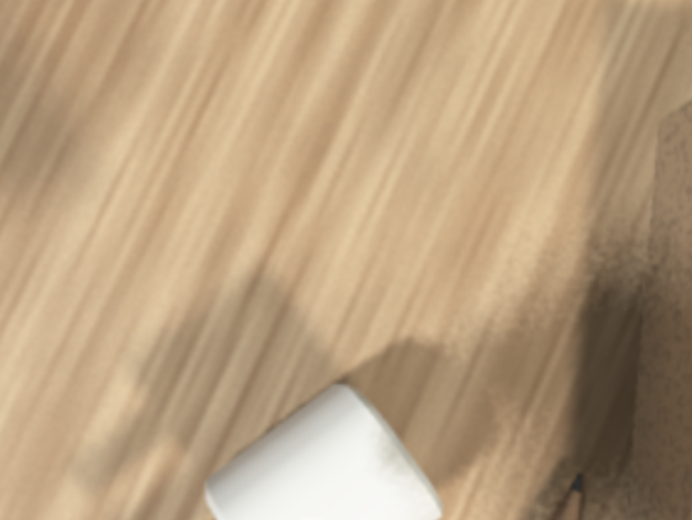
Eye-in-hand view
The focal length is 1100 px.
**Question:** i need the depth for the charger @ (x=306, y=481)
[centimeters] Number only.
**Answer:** 17.4

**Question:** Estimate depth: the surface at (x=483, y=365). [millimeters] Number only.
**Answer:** 214

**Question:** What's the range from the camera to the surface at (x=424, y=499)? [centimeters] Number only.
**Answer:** 17.7

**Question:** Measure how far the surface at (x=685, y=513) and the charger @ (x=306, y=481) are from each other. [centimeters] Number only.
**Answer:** 6.6

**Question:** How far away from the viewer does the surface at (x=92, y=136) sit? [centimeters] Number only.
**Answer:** 20.8

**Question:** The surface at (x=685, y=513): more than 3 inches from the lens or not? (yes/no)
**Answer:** yes

